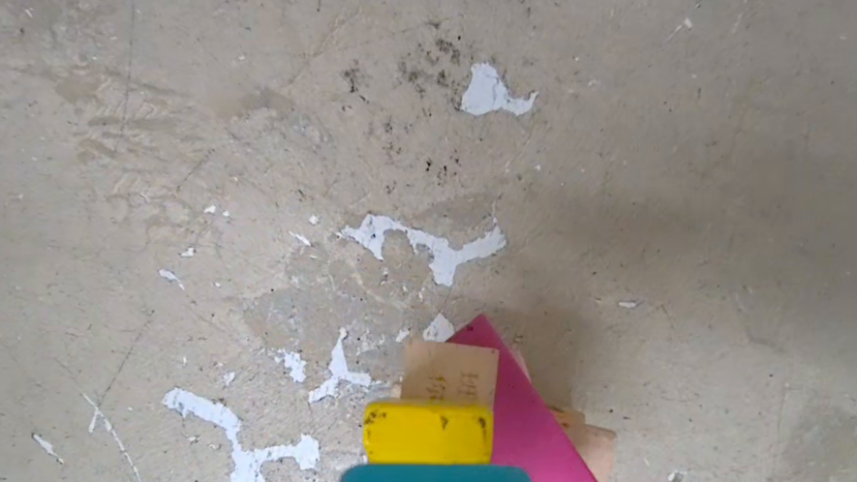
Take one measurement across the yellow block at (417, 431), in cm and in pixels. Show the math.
Actual size ≈ 2.8 cm
Edge pixels: (363, 431), (492, 433)
Size in pixels = √((492 − 363)² + (433 − 431)²) = 129 px
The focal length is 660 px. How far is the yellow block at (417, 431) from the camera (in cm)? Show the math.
Depth = focal length × actual size / size in pixels = 660 × 2.8 / 129 = 14.3 cm
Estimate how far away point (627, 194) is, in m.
0.271
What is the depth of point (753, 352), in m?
0.265
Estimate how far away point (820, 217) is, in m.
0.264
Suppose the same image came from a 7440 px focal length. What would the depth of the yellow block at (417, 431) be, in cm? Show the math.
Depth = focal length × actual size / size in pixels = 7440 × 2.8 / 129 = 161.5 cm
